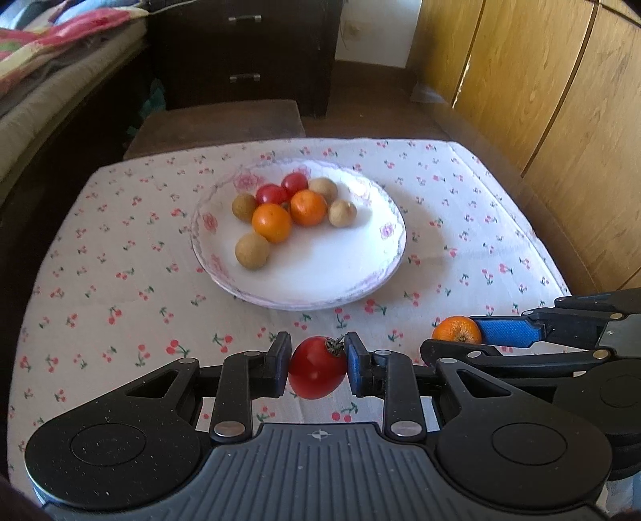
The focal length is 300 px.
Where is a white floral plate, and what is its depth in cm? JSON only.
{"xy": [325, 266], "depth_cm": 25.9}
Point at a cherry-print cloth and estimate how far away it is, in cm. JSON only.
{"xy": [123, 299], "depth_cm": 22.1}
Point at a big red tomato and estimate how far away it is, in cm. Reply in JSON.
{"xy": [319, 362], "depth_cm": 13.2}
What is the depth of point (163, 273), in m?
0.24
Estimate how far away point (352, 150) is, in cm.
38.4
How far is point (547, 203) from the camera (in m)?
0.62
